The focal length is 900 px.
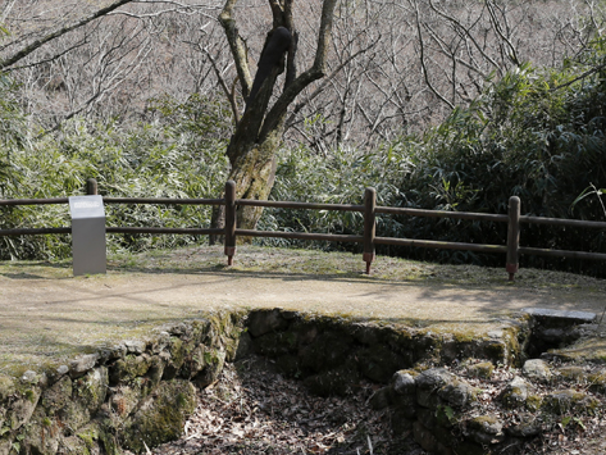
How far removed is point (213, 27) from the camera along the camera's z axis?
18038 millimetres

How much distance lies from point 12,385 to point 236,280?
10.2ft

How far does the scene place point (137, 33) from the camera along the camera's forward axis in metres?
17.9

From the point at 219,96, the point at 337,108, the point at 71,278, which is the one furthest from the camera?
the point at 337,108

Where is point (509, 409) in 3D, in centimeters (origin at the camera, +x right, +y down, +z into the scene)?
(128, 111, 576)

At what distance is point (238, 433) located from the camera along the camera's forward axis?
6437 millimetres

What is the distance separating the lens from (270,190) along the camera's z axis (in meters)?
11.8

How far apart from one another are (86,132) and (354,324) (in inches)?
299

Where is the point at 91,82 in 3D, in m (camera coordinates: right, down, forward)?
(-4.11, -2.82, 17.22)

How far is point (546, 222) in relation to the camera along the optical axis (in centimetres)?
789

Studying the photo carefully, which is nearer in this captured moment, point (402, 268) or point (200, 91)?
point (402, 268)

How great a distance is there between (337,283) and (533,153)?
99.6 inches

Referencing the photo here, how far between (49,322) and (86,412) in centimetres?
98

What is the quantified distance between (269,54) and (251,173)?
1490 millimetres

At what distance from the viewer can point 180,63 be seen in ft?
63.9

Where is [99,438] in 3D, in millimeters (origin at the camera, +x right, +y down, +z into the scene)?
(-1268, 1296, 5762)

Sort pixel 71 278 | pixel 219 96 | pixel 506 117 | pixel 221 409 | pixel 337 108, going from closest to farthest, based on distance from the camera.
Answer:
pixel 221 409, pixel 71 278, pixel 506 117, pixel 219 96, pixel 337 108

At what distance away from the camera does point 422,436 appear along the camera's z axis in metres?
6.00

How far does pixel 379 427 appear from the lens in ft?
20.7

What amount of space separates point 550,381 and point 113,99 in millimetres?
14479

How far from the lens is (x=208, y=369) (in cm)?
672

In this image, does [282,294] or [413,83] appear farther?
[413,83]

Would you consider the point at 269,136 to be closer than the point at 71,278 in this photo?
No
